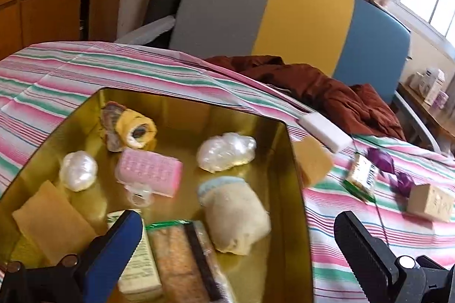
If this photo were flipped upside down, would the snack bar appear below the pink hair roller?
no
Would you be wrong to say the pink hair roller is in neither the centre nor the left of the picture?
yes
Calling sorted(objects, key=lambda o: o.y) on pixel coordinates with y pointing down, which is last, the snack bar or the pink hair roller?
the snack bar
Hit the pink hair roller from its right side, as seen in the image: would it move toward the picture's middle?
no
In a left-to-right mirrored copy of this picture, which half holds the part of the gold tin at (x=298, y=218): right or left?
left
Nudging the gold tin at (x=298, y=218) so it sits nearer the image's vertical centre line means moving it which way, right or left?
left
